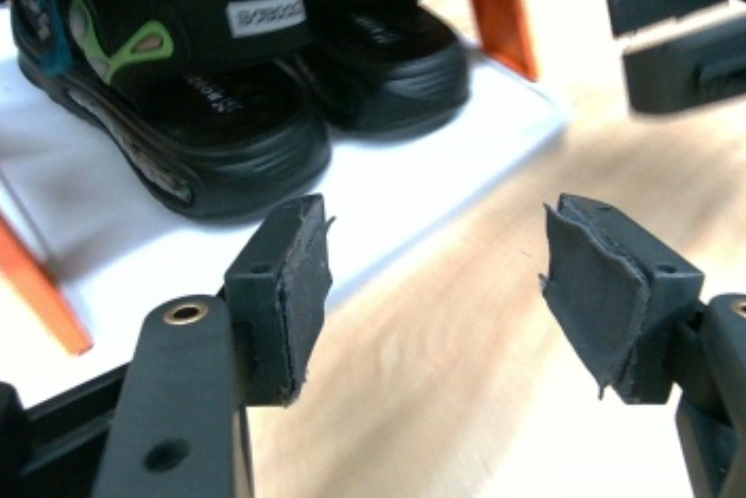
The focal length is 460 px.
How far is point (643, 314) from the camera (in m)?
0.077
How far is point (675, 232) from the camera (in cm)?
21.5
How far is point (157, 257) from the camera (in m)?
0.164
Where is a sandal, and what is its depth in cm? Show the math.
Location: (382, 66)
Edge pixels: (295, 61), (465, 61)
Apparent span = 465 - 295 = 170 px
True span ≈ 7.5 cm
Depth = focal length * true span / apparent span = 460 * 7.5 / 170 = 20.3 cm
